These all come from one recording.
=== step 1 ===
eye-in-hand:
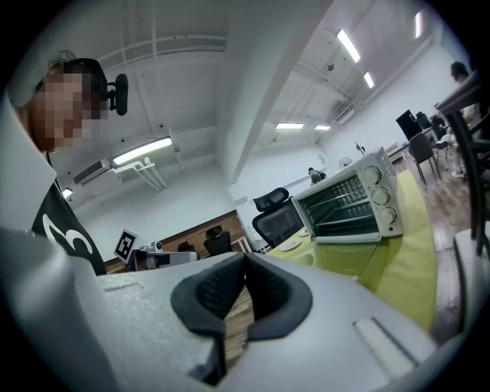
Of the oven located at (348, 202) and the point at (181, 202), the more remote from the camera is the point at (181, 202).
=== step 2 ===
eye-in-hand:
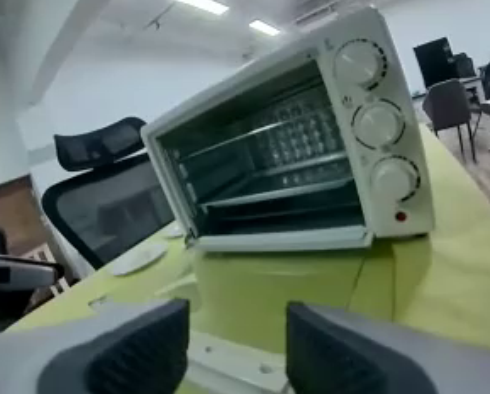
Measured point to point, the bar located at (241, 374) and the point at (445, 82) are 2.74m apart.
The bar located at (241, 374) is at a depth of 0.16m.
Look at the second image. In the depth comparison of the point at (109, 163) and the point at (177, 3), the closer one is the point at (109, 163).
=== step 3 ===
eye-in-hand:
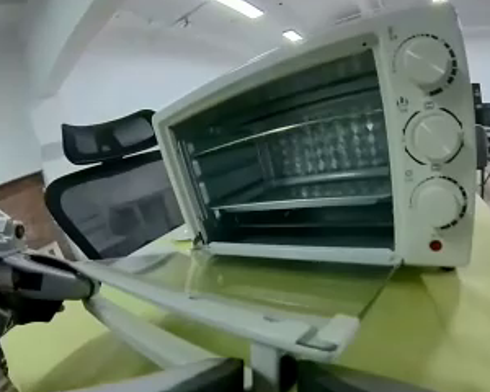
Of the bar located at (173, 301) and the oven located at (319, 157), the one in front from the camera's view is the bar.
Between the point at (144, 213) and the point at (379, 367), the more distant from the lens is the point at (144, 213).
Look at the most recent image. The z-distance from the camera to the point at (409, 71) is 0.18m.
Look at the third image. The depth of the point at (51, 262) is 0.25m.
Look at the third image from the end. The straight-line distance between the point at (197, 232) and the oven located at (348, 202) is 3.21m.
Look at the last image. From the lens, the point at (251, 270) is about 0.37m away.
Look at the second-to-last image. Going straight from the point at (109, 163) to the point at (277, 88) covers 0.70m.
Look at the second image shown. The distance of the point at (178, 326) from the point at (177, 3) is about 4.32m.
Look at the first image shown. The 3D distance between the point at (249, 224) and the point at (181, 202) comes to 2.03m.
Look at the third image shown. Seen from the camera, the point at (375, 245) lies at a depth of 0.27m.
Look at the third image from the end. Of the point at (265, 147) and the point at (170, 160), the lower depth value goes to the point at (170, 160).
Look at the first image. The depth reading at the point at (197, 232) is 2.92m.
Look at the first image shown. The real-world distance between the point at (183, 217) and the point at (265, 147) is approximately 3.64m.
